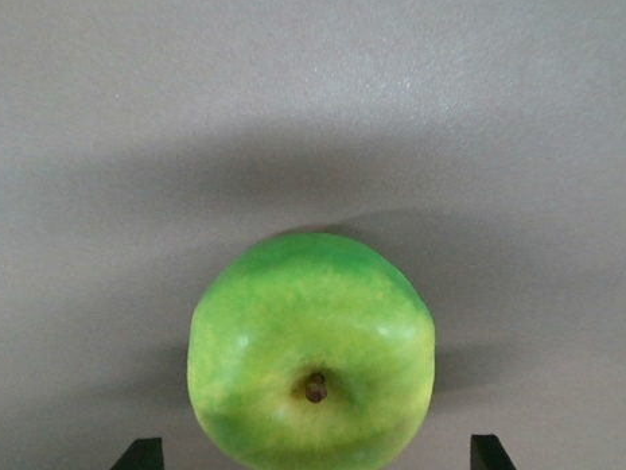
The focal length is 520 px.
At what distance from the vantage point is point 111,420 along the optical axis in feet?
0.753

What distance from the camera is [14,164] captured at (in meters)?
0.212

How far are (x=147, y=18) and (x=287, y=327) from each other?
0.422ft

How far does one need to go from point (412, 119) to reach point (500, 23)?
0.153ft

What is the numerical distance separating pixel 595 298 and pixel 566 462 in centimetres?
7.7

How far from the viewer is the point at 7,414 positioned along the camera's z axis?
0.761 feet

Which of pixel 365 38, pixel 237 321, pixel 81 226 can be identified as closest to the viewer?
pixel 237 321

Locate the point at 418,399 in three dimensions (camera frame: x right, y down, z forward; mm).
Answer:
(33, 51, 158)

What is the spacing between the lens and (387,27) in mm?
193

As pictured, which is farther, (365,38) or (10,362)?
(10,362)

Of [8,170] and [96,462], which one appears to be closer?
[8,170]

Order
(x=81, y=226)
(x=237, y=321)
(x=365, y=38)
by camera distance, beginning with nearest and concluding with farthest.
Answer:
1. (x=237, y=321)
2. (x=365, y=38)
3. (x=81, y=226)

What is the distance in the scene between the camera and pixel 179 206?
0.210m

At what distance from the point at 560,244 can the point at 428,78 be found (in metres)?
0.084

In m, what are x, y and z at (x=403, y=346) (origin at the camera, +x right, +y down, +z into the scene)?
(0.027, 0.033, 0.152)

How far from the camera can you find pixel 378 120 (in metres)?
0.199

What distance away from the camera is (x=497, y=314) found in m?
0.210

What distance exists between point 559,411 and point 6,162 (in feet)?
0.818

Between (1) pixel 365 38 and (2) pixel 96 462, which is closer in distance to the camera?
(1) pixel 365 38

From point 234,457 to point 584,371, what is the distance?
0.149 m

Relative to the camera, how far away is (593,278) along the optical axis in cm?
20.4

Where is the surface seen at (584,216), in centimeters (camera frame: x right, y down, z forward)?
(10.8, -0.8, 20.0)

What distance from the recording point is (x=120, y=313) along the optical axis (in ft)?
0.723
